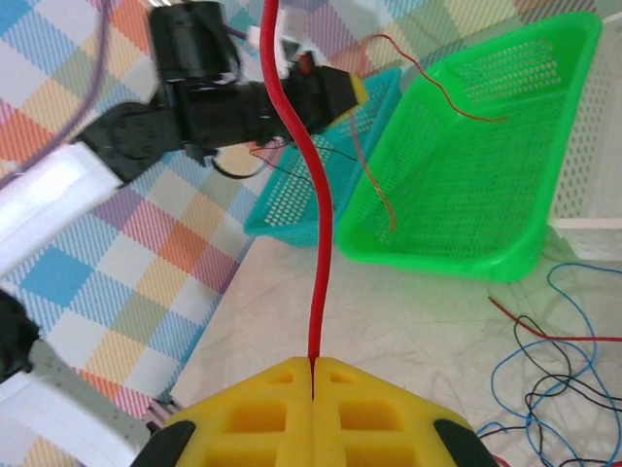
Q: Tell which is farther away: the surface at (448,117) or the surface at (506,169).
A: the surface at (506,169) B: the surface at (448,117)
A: B
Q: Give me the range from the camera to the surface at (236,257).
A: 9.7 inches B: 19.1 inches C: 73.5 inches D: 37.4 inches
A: D
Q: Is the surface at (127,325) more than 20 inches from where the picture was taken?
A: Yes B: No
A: A
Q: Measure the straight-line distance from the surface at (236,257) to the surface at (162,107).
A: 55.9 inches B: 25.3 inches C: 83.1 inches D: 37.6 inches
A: B
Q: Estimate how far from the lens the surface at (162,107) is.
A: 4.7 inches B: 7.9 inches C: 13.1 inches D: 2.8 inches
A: C
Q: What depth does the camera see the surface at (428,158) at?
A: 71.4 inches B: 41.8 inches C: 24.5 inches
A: C
